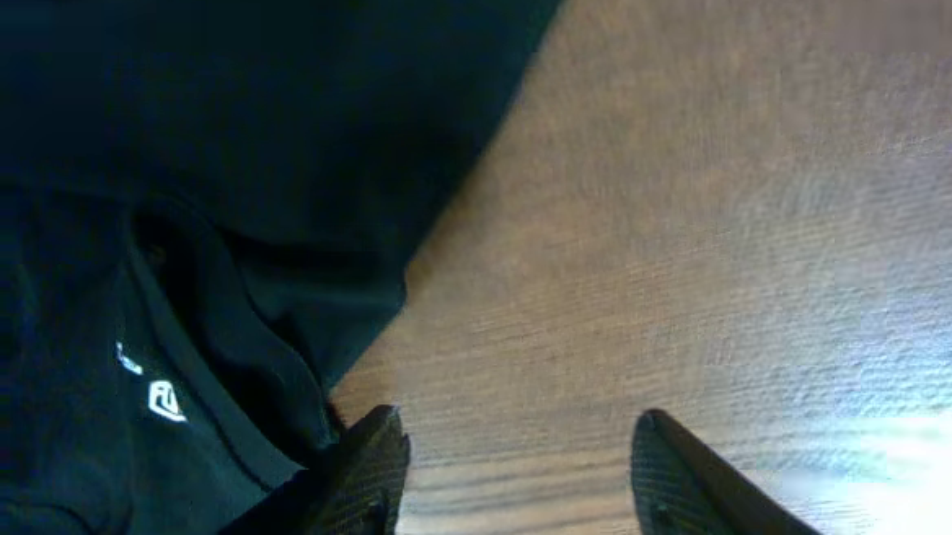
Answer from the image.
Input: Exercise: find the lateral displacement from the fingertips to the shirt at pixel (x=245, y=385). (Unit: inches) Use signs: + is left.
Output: +3.8
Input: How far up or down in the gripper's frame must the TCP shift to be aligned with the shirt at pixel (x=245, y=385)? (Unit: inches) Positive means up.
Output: -2.1
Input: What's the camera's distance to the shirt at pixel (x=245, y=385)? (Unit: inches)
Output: 7.3
